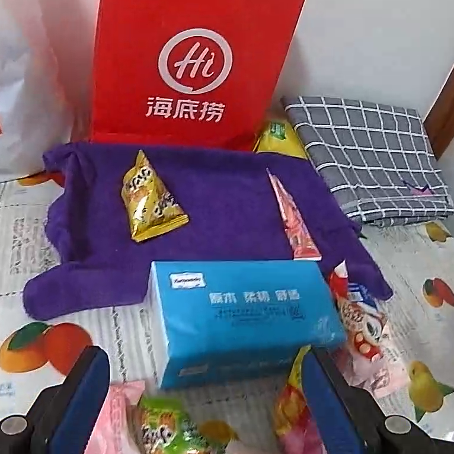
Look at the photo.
Which way do you tap the yellow snack packet @ <150, 201>, left or right in this view, to close the gap between it and the pink stick packet @ <292, 218>? right
Slicing the image top to bottom at a point between the yellow snack packet @ <150, 201> and the pink stick packet @ <292, 218>, would the yellow snack packet @ <150, 201> be in the left or right half? left
